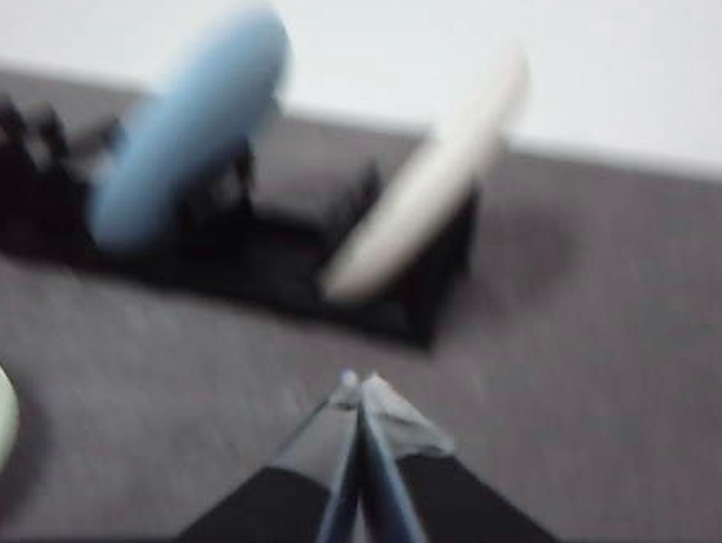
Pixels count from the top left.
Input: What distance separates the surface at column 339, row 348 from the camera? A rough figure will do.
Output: 47 cm.
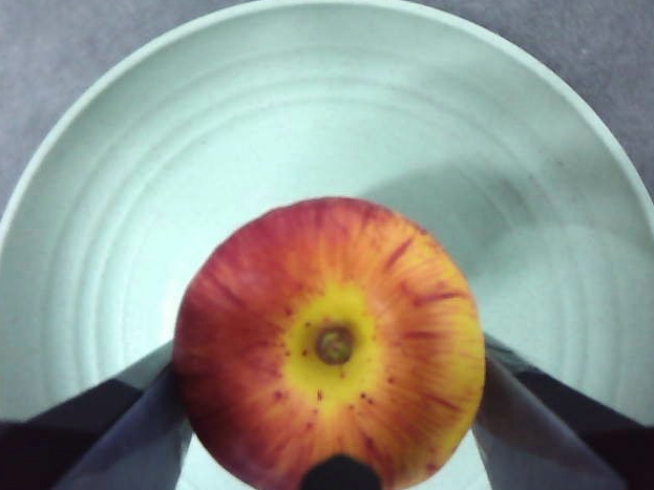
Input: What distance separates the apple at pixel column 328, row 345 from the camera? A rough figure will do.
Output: 9 cm.
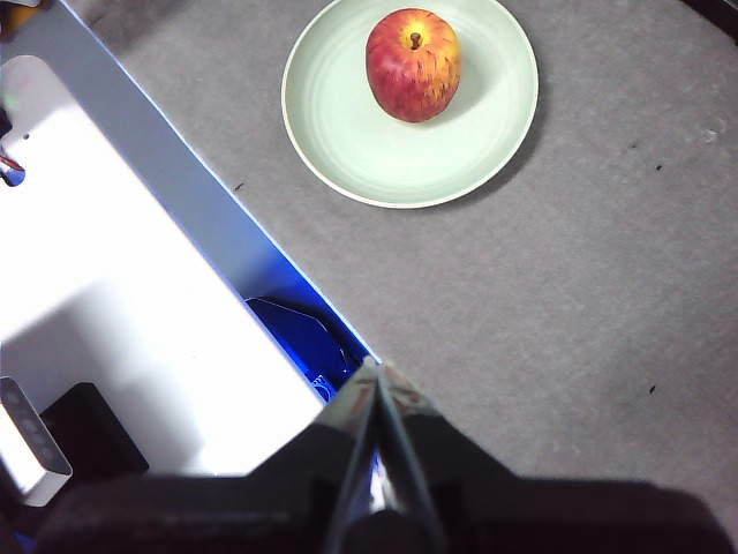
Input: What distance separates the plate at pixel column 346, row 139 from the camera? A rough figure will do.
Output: 43 cm.
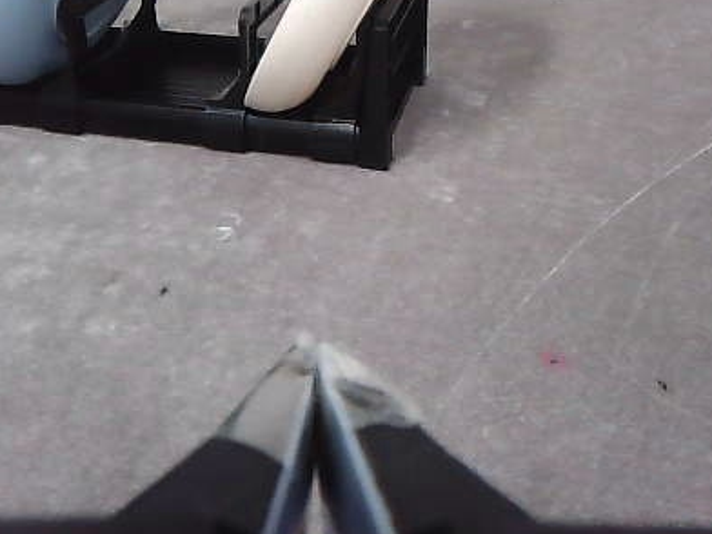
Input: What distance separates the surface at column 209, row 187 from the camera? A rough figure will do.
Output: 41 cm.
